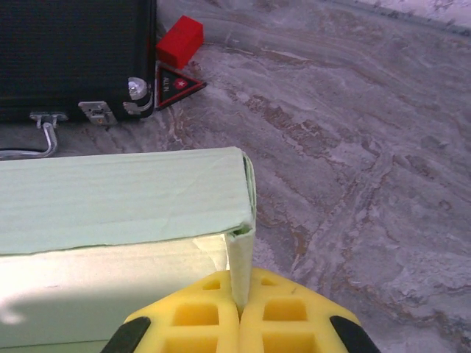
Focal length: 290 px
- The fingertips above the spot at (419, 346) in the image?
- Yes.
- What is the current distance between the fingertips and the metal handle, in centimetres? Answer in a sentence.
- I estimate 31.8 cm.
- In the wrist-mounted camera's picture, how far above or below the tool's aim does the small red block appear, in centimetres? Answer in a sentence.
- I'd say 7.3 cm up.
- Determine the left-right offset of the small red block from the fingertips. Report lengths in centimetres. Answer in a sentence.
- It comes to 6.4 cm left.
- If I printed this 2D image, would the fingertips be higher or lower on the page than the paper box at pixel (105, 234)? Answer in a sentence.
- The fingertips are lower in the 2D image.
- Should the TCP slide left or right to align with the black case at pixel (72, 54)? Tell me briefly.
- Easy: left.
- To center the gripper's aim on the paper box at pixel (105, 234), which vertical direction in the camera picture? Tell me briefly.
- Up.
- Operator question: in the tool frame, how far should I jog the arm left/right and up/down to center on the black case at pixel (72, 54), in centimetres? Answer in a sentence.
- It's 15.9 cm left and 6.1 cm up.
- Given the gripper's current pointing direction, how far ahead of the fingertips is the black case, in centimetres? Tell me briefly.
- About 23.2 cm.
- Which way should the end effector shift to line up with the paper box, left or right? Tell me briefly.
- Left for the paper box.
